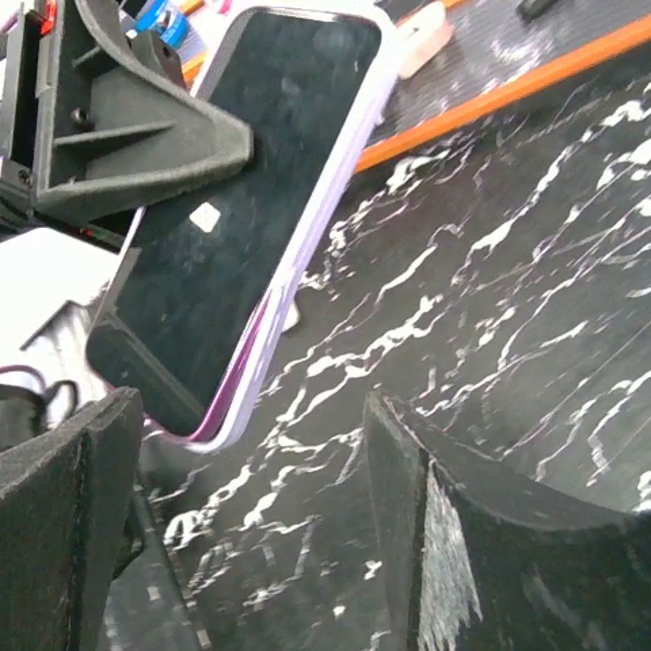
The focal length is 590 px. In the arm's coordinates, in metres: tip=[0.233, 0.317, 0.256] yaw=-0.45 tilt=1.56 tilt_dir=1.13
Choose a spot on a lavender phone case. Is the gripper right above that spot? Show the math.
Lavender phone case: pixel (233, 403)
Where the gripper would land: (533, 599)
Offset right in the image ≈ -0.024 m
Offset up in the image ≈ 0.020 m
Image right, in the arm's axes = (cos(yaw), sin(yaw)) = (cos(-0.45), sin(-0.45)) = (0.900, -0.435)
Image up, in the arm's axes = (-sin(yaw), cos(yaw)) = (0.435, 0.900)
Move = offset right × image right + offset up × image up = -0.024 × (0.900, -0.435) + 0.020 × (0.435, 0.900) = (-0.013, 0.028) m
Target = tip + move = (0.233, 0.317) + (-0.013, 0.028) = (0.220, 0.345) m
Distance to move = √((-0.013)² + 0.028²) = 0.031 m
Lined up (within 0.02 m)? 0.031 ≥ 0.02, so no
